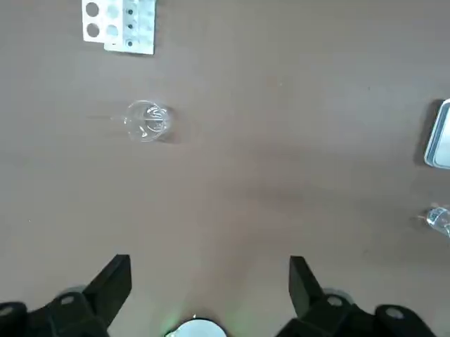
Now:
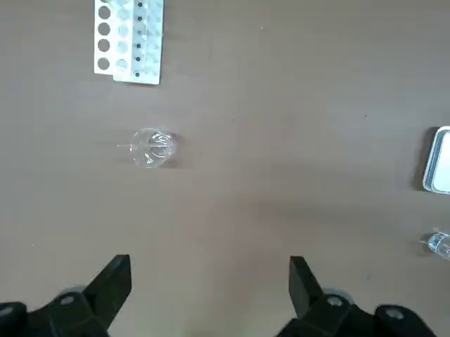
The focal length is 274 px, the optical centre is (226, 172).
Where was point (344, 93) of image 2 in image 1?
[346, 64]
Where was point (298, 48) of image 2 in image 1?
[299, 14]
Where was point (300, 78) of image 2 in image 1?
[301, 48]
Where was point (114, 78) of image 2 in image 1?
[106, 48]
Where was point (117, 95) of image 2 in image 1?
[109, 65]
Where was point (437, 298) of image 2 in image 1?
[432, 272]
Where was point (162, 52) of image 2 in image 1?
[155, 19]
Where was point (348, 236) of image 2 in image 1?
[346, 212]
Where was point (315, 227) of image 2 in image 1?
[313, 202]
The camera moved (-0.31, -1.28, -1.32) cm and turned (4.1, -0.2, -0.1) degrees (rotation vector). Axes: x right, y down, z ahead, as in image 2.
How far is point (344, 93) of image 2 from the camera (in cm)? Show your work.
Match in image 1: (346, 64)
Lens distortion: small
Without the rotation = (346, 64) rotated by (-4.1, 0.2, 0.1) degrees = (344, 86)
Parallax in y = 86 - 93 = -7 px, too small to triangulate
Estimated depth ≈ 60.5 cm
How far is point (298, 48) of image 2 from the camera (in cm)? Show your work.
Match in image 1: (299, 14)
Lens distortion: small
Without the rotation = (299, 14) rotated by (-4.1, 0.2, 0.1) degrees = (298, 39)
Parallax in y = 39 - 48 = -9 px, too small to triangulate
Estimated depth ≈ 59.0 cm
